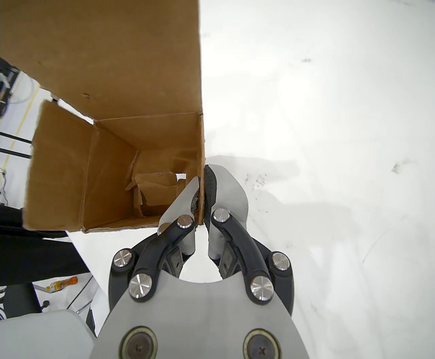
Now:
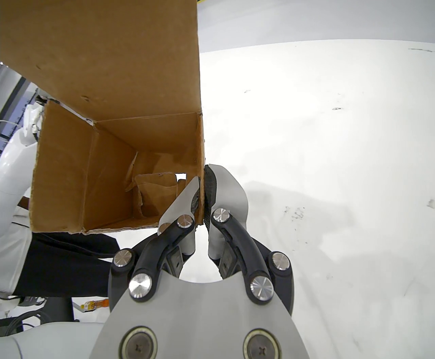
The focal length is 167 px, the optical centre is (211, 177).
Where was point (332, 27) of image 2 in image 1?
out of view
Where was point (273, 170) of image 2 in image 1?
[234, 134]
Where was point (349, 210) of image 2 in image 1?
[311, 175]
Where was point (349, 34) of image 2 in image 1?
out of view
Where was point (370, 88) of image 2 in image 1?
[342, 39]
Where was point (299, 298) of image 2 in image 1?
hidden
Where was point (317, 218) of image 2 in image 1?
[279, 186]
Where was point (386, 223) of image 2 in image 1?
[348, 188]
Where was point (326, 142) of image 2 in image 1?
[292, 101]
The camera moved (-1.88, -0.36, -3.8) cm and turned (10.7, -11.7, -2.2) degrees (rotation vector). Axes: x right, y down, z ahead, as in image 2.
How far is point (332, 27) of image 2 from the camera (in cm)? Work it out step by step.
Same point in image 1: out of view, so can't triangulate
Estimated depth ≈ 103.2 cm
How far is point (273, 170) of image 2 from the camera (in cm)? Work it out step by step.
Same point in image 1: (234, 134)
Lens distortion: small
Corrected for the turn = (234, 134) rotated by (-10.7, 11.7, 2.2) degrees = (270, 166)
Parallax in y = 166 − 170 = -4 px, too small to triangulate
Estimated depth ≈ 25.5 cm
